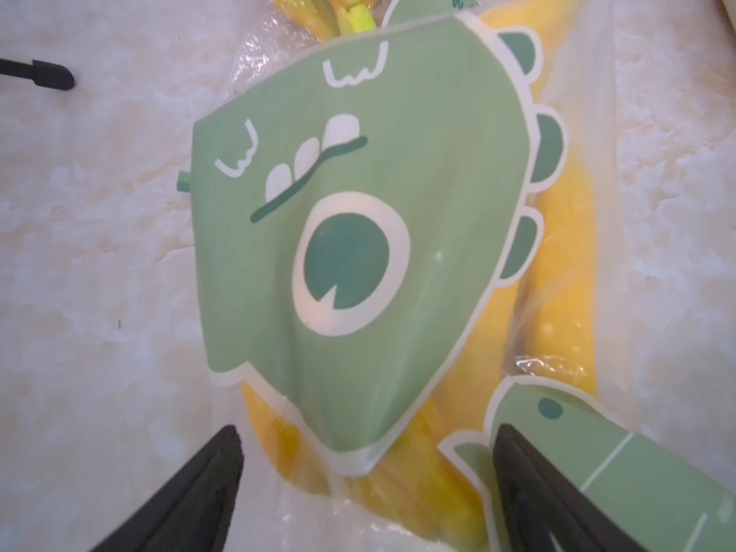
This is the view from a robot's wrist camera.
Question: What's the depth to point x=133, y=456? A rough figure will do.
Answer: 17 cm

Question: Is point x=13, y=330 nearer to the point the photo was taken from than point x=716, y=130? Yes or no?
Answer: Yes

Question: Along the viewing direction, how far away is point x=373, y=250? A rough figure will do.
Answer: 10 cm

